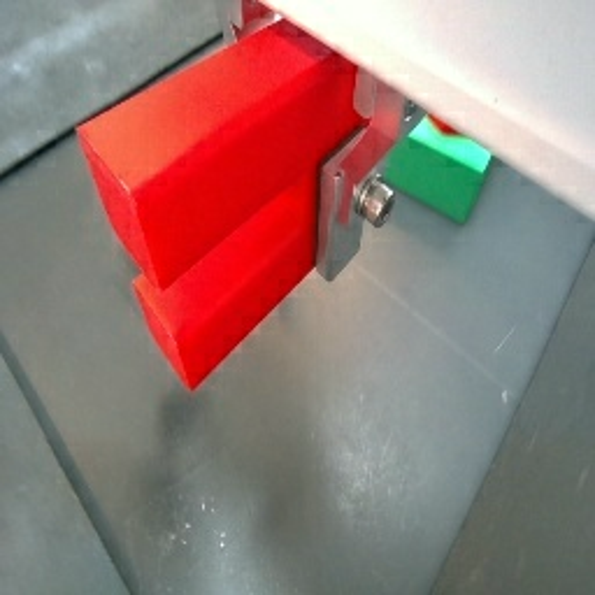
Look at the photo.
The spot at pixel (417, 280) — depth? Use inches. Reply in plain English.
Maybe 12.6 inches.
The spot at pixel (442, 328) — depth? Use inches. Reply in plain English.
Maybe 11.7 inches.
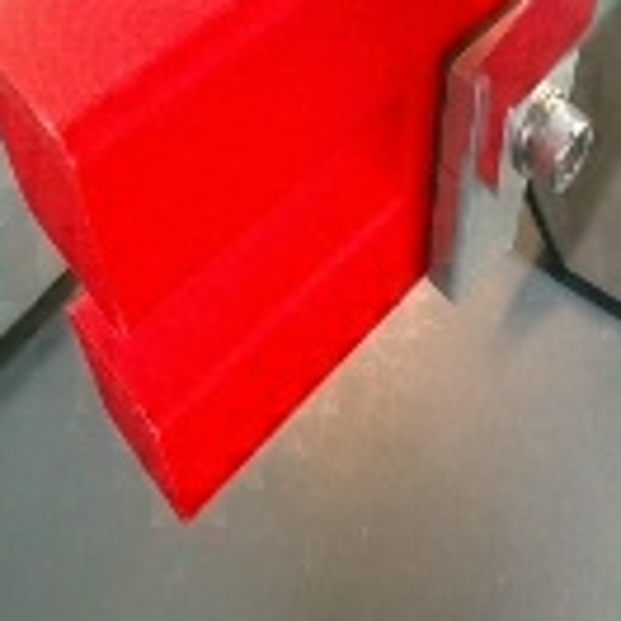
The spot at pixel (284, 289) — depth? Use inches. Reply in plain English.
Maybe 4.6 inches.
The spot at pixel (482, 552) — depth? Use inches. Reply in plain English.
Maybe 8.6 inches.
